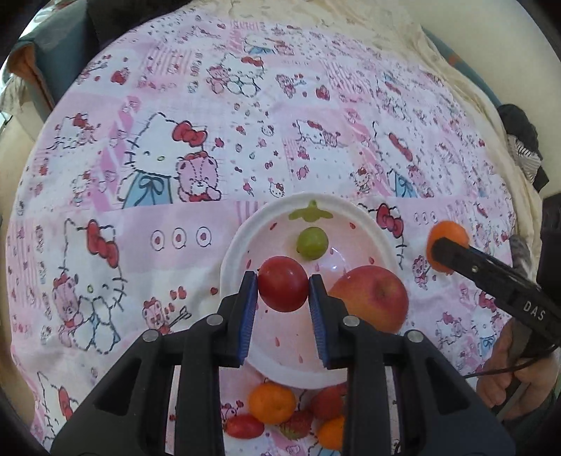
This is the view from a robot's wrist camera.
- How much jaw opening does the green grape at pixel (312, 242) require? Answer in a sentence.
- From the image, the width of the green grape at pixel (312, 242) is estimated at 0.031 m.
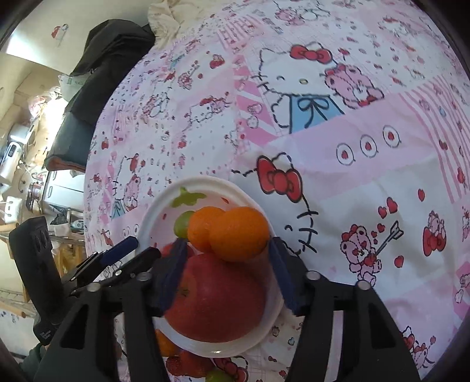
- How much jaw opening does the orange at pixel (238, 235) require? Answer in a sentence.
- From the image, the width of the orange at pixel (238, 235) is estimated at 0.041 m.
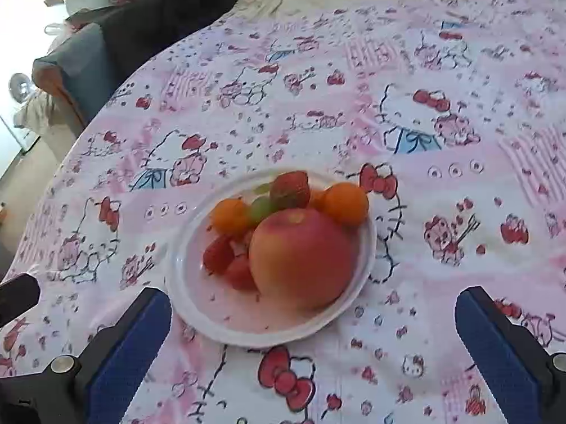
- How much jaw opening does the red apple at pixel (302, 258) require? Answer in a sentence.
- From the image, the width of the red apple at pixel (302, 258) is estimated at 0.082 m.
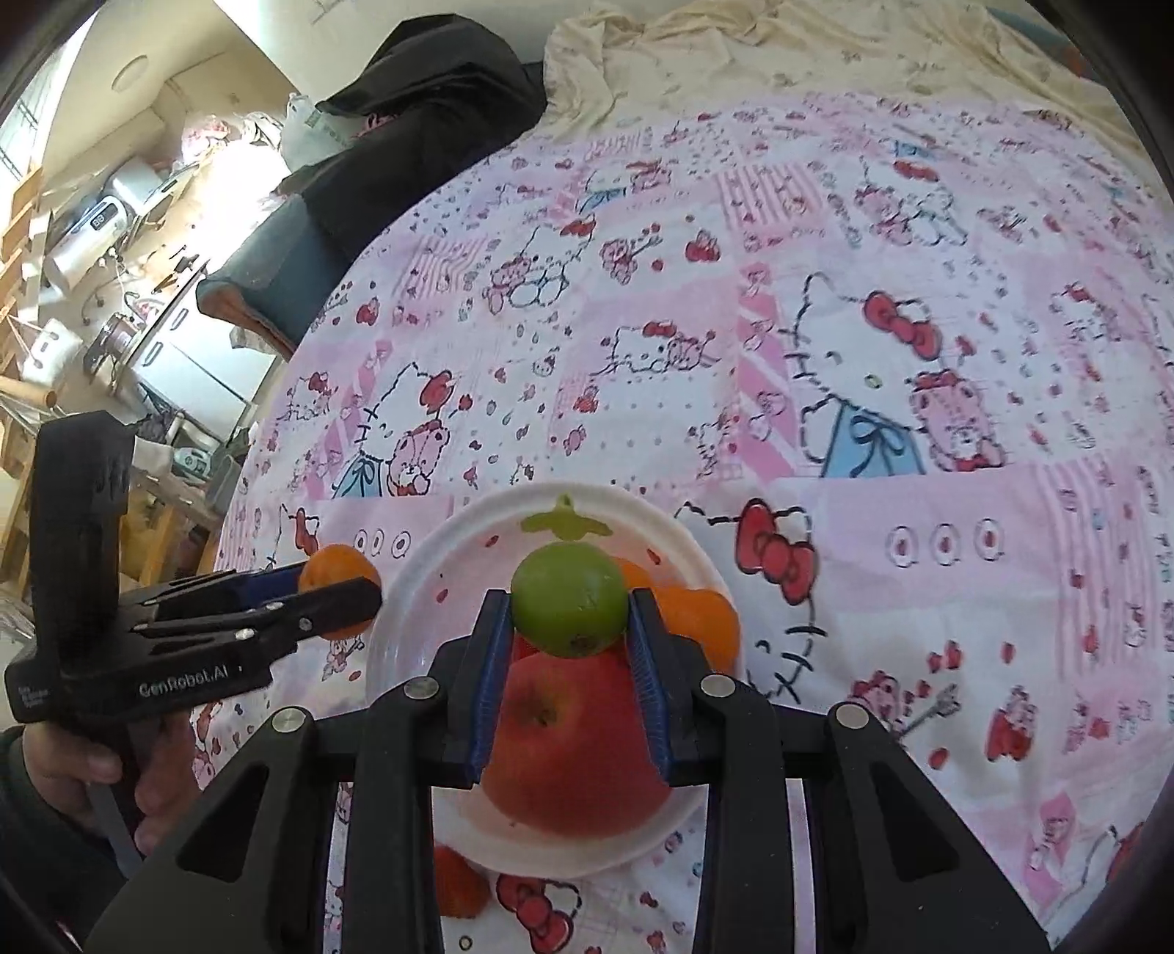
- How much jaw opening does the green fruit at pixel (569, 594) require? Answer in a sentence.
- From the image, the width of the green fruit at pixel (569, 594) is estimated at 0.031 m.
